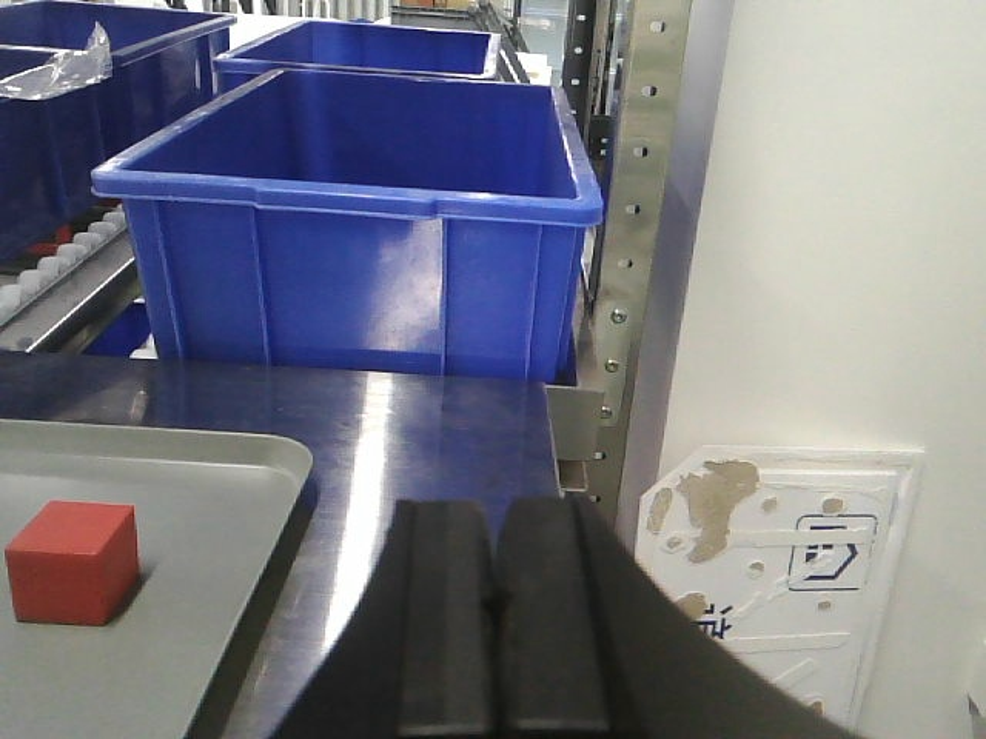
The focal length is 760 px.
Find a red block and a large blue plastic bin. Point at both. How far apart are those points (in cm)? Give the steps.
Red block: at (73, 568), depth: about 29.8 cm
Large blue plastic bin: at (389, 222), depth: about 53.2 cm
Gap across the image: about 19.4 cm
Depth gap = 53.2 - 29.8 = 23.4 cm
Straight-line distance = sqrt(gap across the image^2 + depth gap^2) = sqrt(19.4^2 + 23.4^2) = 30.4 cm
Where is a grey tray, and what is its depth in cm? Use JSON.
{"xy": [213, 496], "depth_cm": 40.3}
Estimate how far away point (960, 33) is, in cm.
70.9
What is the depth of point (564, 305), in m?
0.564
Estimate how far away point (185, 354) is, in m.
0.591
